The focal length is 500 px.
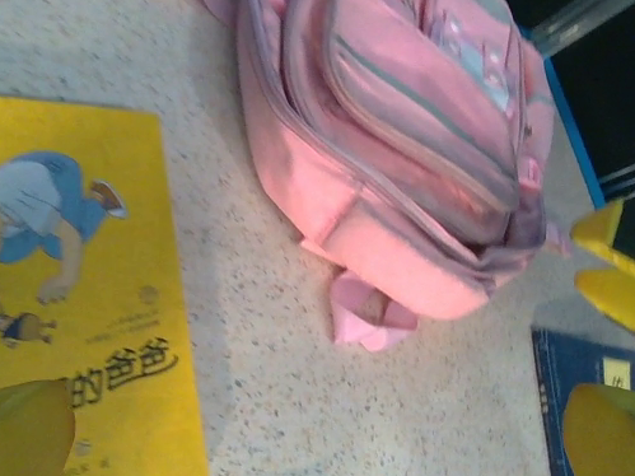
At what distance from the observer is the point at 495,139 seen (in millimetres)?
457

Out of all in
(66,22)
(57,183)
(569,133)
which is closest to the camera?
(57,183)

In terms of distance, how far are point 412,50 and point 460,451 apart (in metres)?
0.322

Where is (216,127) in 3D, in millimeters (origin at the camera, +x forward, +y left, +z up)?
(335, 69, 75)

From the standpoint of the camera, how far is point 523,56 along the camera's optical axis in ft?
1.899

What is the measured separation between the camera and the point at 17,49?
269mm

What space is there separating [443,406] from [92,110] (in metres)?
0.312

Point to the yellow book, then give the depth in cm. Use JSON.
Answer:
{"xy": [42, 306], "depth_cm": 22.1}

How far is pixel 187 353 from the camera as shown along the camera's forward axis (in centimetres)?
25.1

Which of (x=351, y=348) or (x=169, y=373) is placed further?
(x=351, y=348)

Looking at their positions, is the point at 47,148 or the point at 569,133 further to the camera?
the point at 569,133

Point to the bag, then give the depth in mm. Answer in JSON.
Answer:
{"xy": [398, 140], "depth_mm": 346}

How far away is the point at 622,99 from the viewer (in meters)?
0.734

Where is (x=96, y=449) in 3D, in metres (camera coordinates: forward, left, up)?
(0.214, 0.096, -0.092)

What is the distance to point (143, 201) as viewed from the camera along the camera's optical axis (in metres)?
0.263

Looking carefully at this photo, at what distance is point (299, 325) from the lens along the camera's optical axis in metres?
0.321

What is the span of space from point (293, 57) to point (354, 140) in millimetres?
70

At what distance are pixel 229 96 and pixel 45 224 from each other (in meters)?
0.166

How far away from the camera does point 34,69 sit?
27.1 cm
